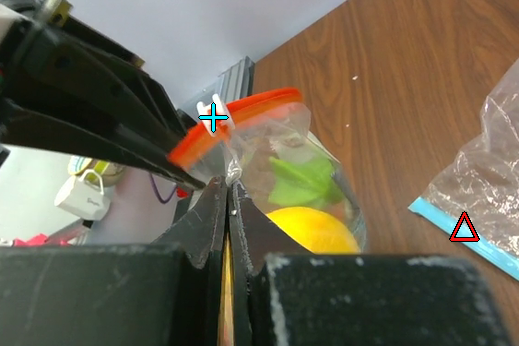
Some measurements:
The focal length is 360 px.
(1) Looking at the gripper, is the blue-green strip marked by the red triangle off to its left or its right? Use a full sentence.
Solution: The blue-green strip marked by the red triangle lies to the gripper's right.
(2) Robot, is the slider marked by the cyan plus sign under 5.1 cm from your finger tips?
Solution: yes
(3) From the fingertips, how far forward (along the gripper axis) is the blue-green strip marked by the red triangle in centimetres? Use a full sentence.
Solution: Projected onto the approach axis, the distance from the fingertips to the blue-green strip marked by the red triangle comes to 5.9 cm.
